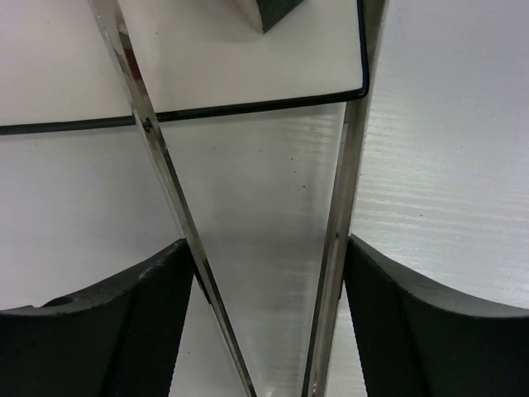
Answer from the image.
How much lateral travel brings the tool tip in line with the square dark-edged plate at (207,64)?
0.9 in to the left

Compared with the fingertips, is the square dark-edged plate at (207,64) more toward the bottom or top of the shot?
Top

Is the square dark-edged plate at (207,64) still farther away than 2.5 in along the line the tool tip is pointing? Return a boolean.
False

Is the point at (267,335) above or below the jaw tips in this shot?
Below

